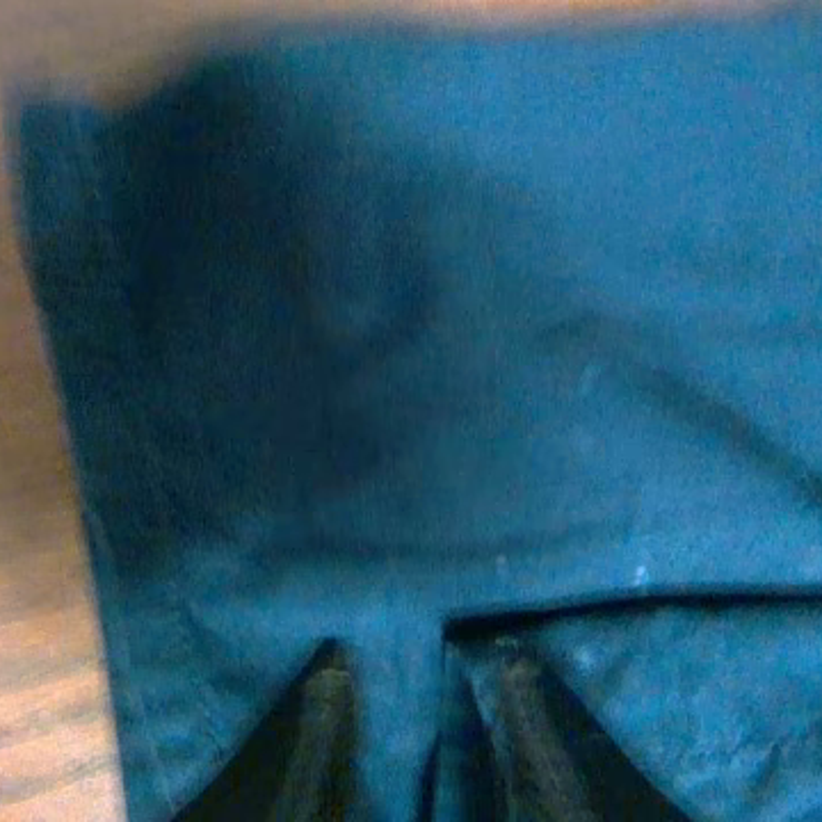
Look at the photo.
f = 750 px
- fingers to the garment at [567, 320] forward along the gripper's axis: 0.077 metres
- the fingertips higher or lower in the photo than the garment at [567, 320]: Lower
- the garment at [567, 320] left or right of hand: Right
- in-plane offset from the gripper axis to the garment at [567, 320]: Right 0.030 metres, then up 0.021 metres
